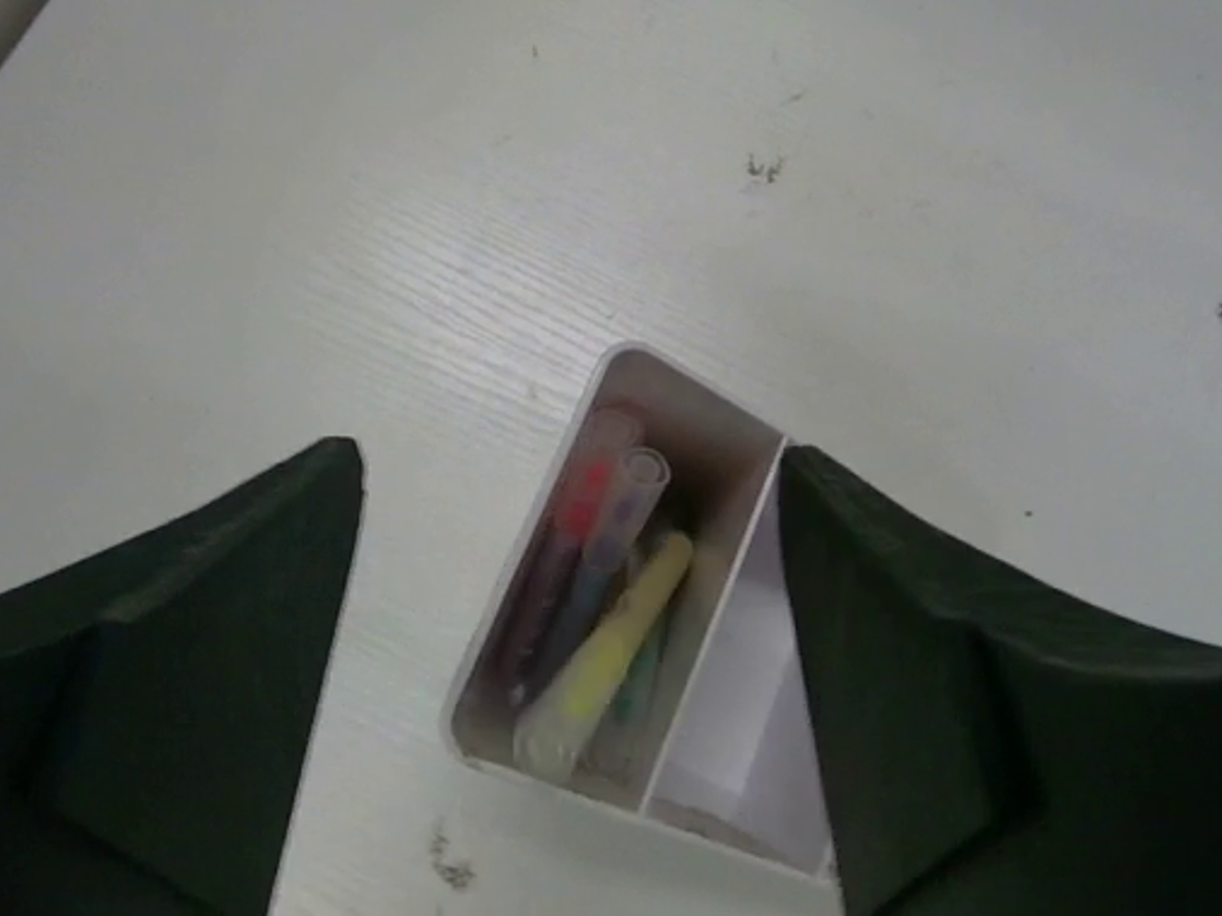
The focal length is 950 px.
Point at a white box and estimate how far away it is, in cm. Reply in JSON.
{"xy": [719, 772], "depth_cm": 31.0}
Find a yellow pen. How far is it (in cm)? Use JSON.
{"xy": [553, 734], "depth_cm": 21.1}
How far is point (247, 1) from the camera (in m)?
0.371
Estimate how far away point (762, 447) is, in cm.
23.3
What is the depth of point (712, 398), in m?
0.224
